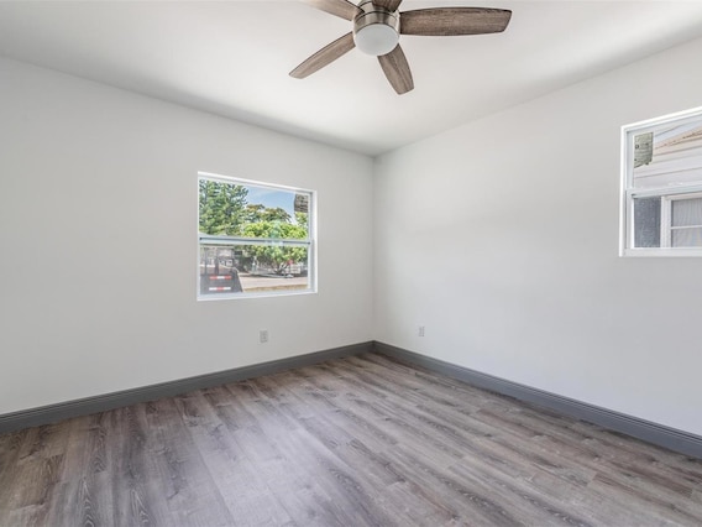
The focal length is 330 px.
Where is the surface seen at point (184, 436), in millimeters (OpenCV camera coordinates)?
(-1181, 1228, 2387)

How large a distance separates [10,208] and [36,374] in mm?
1237

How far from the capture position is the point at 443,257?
3730 millimetres

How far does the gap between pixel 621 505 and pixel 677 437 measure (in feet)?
3.03

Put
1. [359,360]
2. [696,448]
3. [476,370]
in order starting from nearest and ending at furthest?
[696,448] → [476,370] → [359,360]

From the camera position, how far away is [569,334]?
271 centimetres

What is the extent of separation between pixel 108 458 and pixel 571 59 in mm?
4117

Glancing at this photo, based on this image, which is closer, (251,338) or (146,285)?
(146,285)

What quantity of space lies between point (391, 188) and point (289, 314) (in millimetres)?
2074

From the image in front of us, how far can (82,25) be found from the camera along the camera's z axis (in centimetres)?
210

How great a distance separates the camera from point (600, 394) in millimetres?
2535

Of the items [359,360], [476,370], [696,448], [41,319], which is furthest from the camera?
[359,360]

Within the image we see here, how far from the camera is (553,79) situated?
2.62m

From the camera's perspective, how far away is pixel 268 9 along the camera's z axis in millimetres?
1939

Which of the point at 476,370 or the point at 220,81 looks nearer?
the point at 220,81

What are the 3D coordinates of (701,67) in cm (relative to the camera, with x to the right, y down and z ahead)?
(227, -127, 211)

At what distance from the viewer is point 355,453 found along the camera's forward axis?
2.16 metres

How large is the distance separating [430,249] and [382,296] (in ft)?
3.36

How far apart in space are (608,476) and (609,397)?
0.77m

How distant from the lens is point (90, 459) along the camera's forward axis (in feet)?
6.91

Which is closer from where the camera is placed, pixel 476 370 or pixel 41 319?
pixel 41 319

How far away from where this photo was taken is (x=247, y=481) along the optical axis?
1894mm

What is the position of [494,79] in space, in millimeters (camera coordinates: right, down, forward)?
(1149, -1461, 2626)
